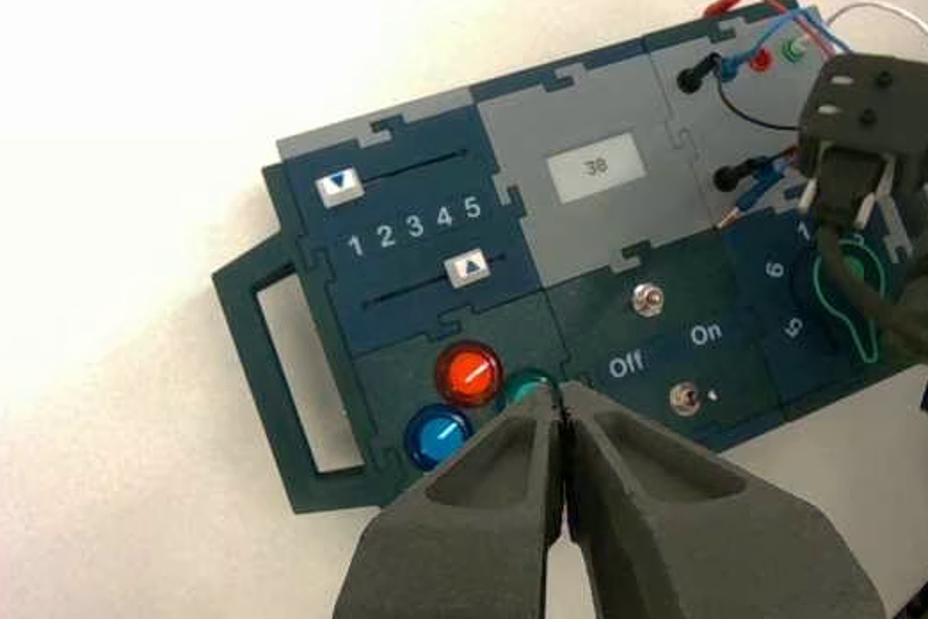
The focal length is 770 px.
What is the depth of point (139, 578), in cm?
40.8
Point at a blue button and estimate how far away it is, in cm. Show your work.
Location: (438, 433)
Opposite edges: (411, 458), (457, 412)
Size in pixels = √((457 - 411)² + (458 - 412)²) = 65 px
Actual size ≈ 3.0 cm
Depth = focal length · actual size / size in pixels = 770 · 3.0 / 65 = 35.5 cm
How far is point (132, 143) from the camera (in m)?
0.435
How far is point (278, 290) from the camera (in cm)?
43.9
